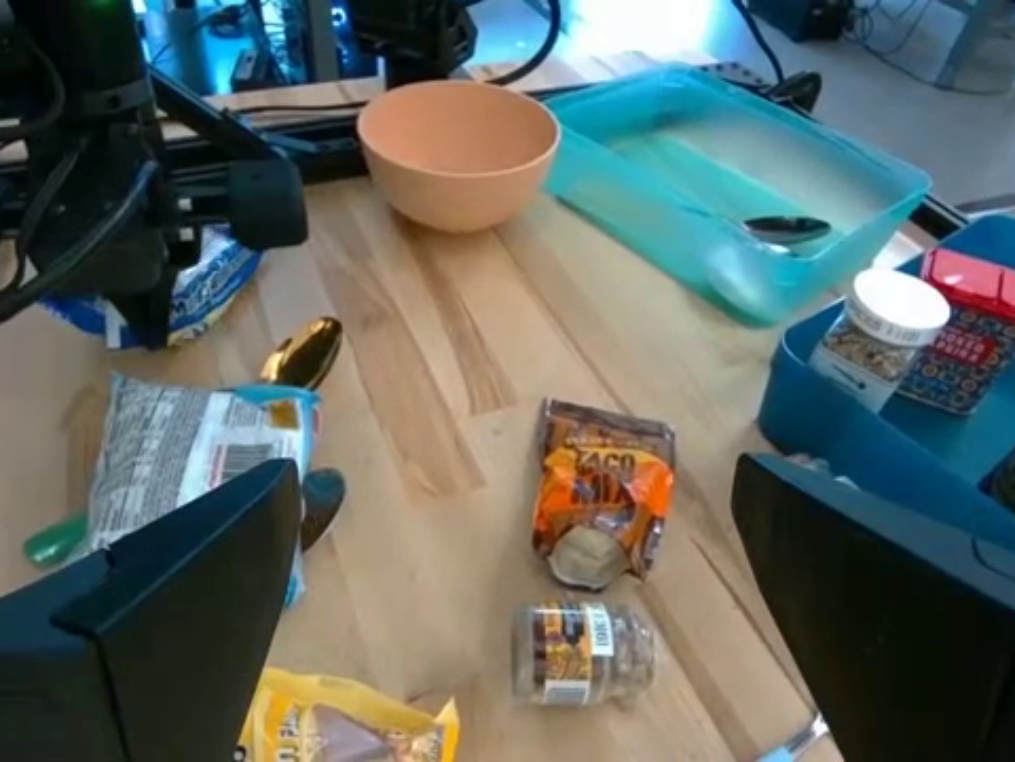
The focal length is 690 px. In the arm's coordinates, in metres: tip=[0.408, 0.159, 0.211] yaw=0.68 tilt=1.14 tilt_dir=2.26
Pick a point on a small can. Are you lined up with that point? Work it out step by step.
Small can: at (582, 648)
Where the gripper would land if lowered straight down: below the image
Offset right in the image: about 0.031 m
Offset up in the image: about 0.053 m
Image right, in the arm's axes = (cos(yaw), sin(yaw)) = (cos(0.68), sin(0.68)) = (0.778, 0.629)
Image up, in the arm's axes = (-sin(yaw), cos(yaw)) = (-0.629, 0.778)
Move = offset right * image right + offset up * image up = 0.031 * (0.778, 0.629) + 0.053 * (-0.629, 0.778) = (-0.009, 0.061) m
Goal = tip + move = (0.408, 0.159) + (-0.009, 0.061) = (0.399, 0.220) m
Distance to move = sqrt((-0.009)^2 + 0.061^2) = 0.062 m
Lined up (within 0.02 m)? 0.062 >= 0.02, so no
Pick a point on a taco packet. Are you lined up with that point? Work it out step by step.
Taco packet: at (605, 492)
Where the gripper would land if lowered straight down: below the image
Offset right in the image: about 0.054 m
Offset up in the image: about 0.139 m
Image right, in the arm's axes = (cos(yaw), sin(yaw)) = (cos(0.68), sin(0.68)) = (0.778, 0.629)
Image up, in the arm's axes = (-sin(yaw), cos(yaw)) = (-0.629, 0.778)
Move = offset right * image right + offset up * image up = 0.054 * (0.778, 0.629) + 0.139 * (-0.629, 0.778) = (-0.045, 0.142) m
Goal = tip + move = (0.408, 0.159) + (-0.045, 0.142) = (0.363, 0.301) m
Distance to move = sqrt((-0.045)^2 + 0.142^2) = 0.149 m
Lined up (within 0.02 m)? 0.149 >= 0.02, so no
